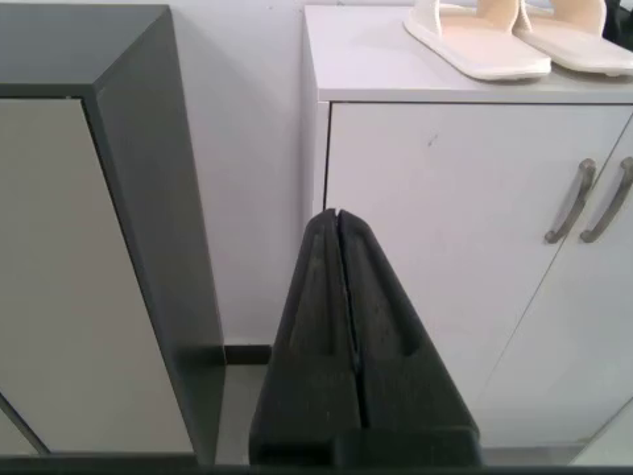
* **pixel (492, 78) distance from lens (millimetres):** 224
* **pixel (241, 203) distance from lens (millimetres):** 539
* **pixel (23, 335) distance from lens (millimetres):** 370
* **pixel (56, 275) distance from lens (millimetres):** 319
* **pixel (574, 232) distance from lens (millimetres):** 300
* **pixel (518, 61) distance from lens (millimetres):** 225
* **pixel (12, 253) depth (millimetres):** 301
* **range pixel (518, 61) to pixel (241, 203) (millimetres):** 375
